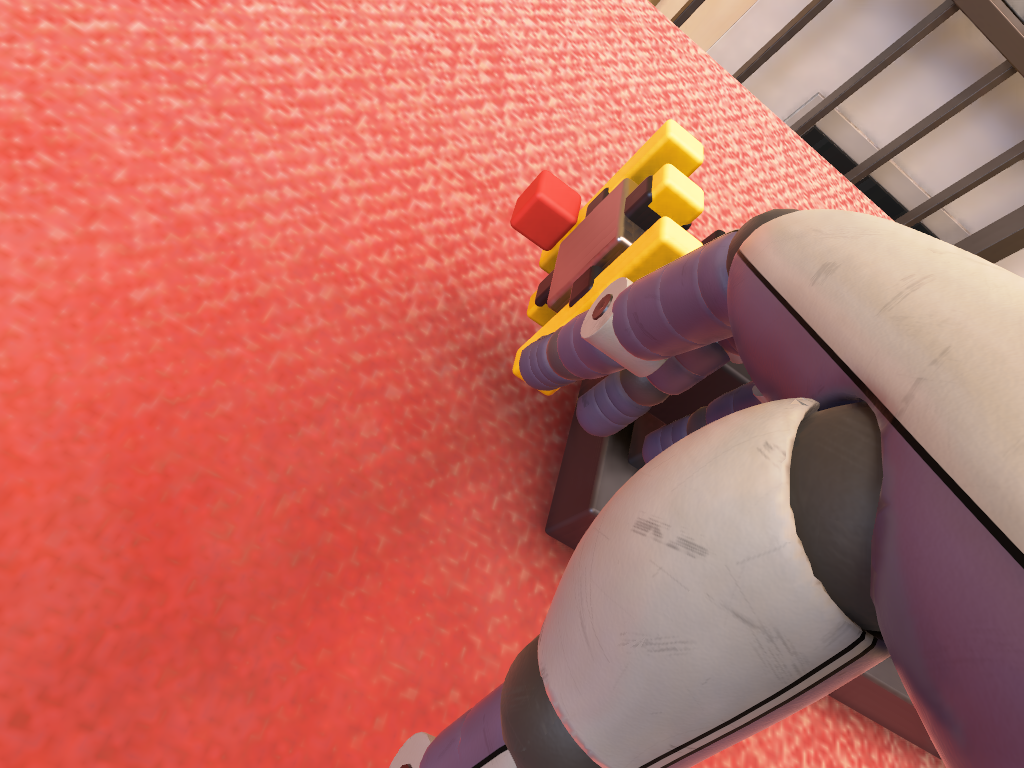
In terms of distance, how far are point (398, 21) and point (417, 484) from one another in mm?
224

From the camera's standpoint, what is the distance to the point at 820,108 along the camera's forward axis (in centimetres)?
90.2

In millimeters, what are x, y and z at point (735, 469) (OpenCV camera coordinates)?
(24, 9, 82)

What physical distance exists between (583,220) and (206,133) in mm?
135

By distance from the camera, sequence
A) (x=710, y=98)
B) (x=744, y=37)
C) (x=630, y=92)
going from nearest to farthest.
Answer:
(x=630, y=92) < (x=710, y=98) < (x=744, y=37)

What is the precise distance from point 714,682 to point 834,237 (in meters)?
0.061

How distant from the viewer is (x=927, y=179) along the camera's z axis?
1.016 metres

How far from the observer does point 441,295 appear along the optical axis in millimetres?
296

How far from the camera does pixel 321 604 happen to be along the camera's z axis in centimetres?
22.0

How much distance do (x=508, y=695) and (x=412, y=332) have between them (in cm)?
18.7

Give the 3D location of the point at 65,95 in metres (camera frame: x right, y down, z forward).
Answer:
(-0.141, -0.091, 0.242)

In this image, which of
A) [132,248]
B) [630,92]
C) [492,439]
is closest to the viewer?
[132,248]

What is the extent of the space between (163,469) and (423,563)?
0.270 ft

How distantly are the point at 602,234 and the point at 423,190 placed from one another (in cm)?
10.9

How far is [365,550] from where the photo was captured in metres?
0.234

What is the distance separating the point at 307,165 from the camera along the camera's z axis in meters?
0.286

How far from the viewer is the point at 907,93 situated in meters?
0.938

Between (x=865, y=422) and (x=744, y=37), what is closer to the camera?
(x=865, y=422)

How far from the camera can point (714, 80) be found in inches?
20.36

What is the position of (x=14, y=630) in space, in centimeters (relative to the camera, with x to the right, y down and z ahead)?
(-11.5, 5.7, 17.7)

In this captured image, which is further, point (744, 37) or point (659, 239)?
point (744, 37)

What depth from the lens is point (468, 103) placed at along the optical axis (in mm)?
356

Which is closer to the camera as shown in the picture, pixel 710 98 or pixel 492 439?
pixel 492 439
